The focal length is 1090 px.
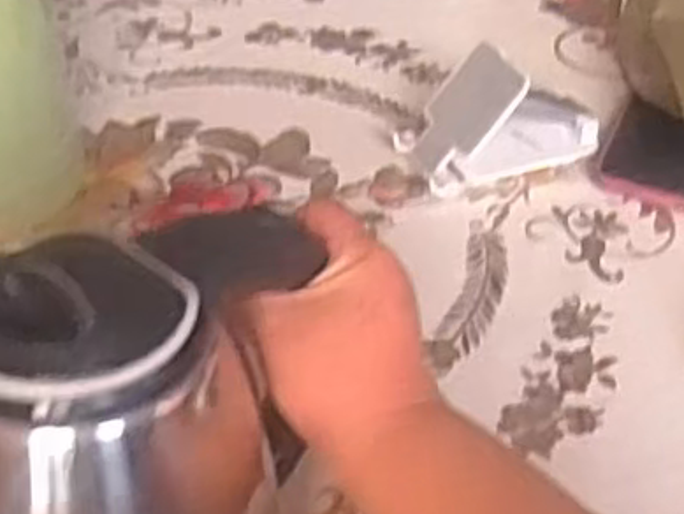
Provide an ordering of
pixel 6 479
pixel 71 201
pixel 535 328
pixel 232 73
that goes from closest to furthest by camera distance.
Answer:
pixel 6 479, pixel 535 328, pixel 71 201, pixel 232 73

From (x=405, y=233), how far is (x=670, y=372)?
0.611ft

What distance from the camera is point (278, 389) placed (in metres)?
0.436

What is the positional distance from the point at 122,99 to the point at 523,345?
1.165 feet

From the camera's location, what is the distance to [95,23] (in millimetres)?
877

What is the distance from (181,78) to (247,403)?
465 millimetres

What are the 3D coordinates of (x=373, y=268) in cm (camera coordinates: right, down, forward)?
(1.4, 0.5, 45.1)

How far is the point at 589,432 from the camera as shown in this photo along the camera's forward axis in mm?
575

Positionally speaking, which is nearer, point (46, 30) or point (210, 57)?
point (46, 30)

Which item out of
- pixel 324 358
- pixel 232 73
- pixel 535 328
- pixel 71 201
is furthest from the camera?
pixel 232 73

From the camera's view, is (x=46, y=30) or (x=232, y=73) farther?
(x=232, y=73)

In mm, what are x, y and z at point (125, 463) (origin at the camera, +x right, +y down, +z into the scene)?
(-72, 69, 377)

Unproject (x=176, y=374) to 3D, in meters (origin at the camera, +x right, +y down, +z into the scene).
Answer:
(-0.054, 0.038, 0.370)

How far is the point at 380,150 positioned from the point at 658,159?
0.208 m

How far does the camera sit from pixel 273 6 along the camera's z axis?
0.908 m

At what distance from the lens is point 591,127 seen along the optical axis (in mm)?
759

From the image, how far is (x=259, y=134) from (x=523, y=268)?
0.711 feet

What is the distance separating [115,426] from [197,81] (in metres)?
0.485

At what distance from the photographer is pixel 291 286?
446 mm

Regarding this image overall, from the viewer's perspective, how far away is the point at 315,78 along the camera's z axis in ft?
2.716

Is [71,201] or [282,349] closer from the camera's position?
[282,349]

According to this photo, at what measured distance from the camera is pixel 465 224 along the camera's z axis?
698 mm

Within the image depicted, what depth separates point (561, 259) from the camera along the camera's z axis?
67.6 centimetres
